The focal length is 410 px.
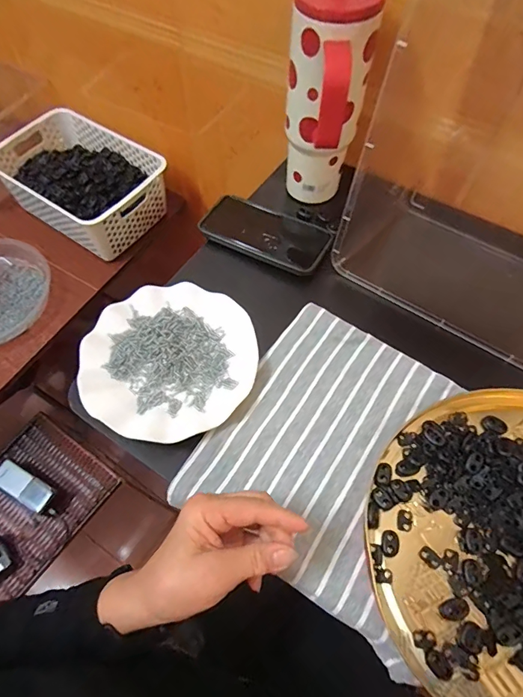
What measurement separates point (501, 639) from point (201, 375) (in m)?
0.345

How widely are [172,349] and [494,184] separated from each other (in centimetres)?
44.2

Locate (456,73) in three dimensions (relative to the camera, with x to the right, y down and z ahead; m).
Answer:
(0.209, -0.295, 0.477)

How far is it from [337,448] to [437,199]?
394 millimetres

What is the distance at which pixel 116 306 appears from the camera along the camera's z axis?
0.460 metres

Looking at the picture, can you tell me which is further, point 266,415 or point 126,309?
point 126,309

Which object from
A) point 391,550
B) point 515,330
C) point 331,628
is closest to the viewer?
point 391,550

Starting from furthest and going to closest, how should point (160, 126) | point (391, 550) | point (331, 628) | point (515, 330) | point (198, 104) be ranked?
point (160, 126) > point (198, 104) > point (515, 330) > point (331, 628) > point (391, 550)

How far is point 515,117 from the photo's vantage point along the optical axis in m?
0.469

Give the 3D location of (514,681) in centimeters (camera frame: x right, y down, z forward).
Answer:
(19.4, 25.6, 30.6)

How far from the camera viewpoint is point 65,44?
0.982 metres

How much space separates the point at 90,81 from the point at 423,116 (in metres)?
0.856

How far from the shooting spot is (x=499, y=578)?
0.338m

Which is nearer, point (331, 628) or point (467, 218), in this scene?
point (331, 628)

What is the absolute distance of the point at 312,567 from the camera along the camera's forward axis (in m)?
0.348

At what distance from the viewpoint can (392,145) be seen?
0.582 m

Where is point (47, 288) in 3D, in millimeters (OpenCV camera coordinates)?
(-402, -111, 761)

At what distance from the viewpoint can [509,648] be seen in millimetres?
315

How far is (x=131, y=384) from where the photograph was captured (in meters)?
0.430

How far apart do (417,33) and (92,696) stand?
673 millimetres

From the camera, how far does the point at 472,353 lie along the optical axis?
20.45 inches

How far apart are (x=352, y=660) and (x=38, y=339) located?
0.671 m
